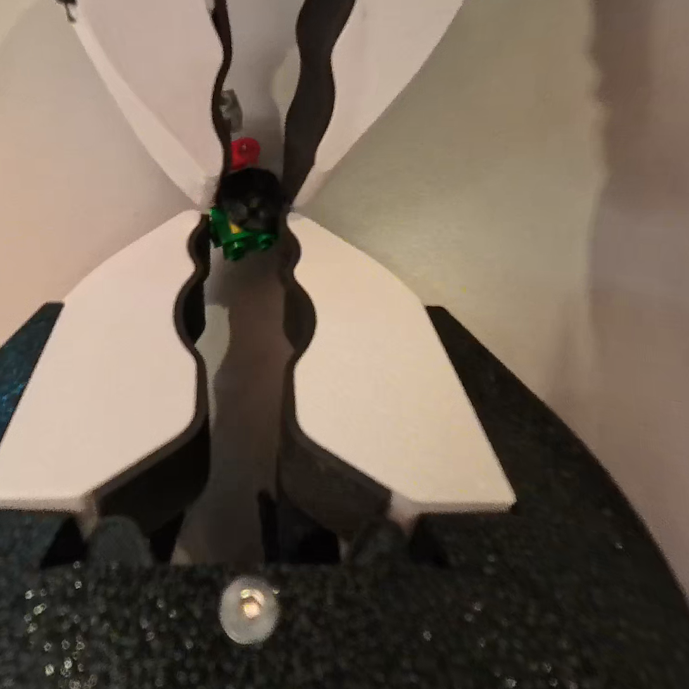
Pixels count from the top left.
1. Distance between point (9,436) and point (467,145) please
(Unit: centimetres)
16.6 centimeters
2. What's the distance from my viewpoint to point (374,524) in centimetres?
6.7 centimeters
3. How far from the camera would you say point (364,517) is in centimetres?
7.5 centimeters
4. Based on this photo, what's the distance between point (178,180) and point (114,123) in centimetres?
7.5 centimeters
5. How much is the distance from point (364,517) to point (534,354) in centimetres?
11.0 centimeters
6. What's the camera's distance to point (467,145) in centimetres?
18.0 centimeters
